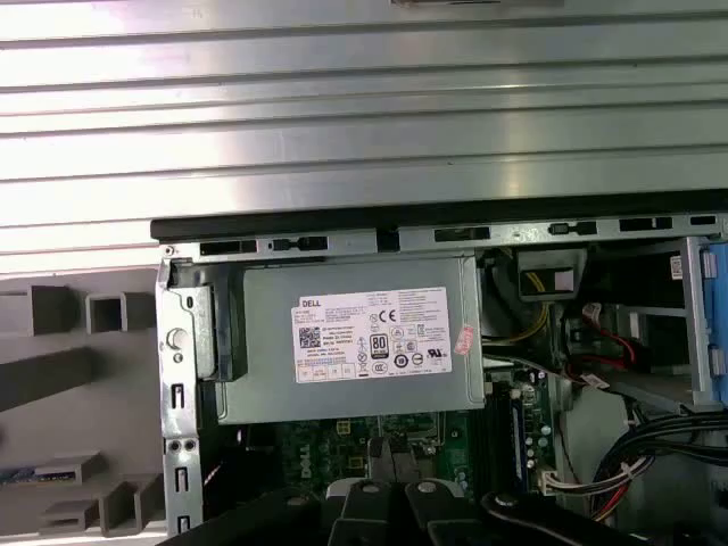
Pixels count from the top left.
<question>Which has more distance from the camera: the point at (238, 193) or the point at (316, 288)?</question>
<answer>The point at (238, 193).</answer>
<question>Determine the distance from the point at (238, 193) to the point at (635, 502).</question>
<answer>427 mm.</answer>
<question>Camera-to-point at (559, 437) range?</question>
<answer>372 mm.</answer>
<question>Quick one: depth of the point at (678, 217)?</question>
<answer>220 mm.</answer>
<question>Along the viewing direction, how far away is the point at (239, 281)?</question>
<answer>221 mm.</answer>
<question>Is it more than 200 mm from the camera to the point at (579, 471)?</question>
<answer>Yes.</answer>
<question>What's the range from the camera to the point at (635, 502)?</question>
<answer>377 mm.</answer>
